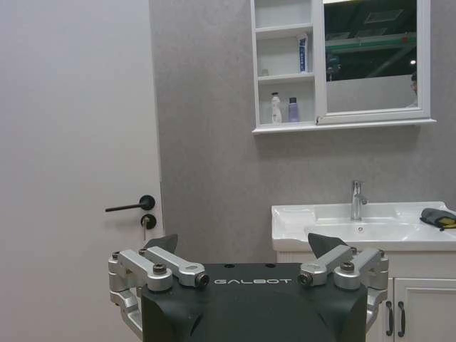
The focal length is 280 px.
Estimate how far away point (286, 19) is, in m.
0.618
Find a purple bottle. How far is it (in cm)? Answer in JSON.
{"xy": [293, 113], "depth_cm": 64.2}
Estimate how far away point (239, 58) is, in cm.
65.9
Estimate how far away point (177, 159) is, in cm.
70.6
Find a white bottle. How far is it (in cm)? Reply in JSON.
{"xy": [276, 101], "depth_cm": 65.5}
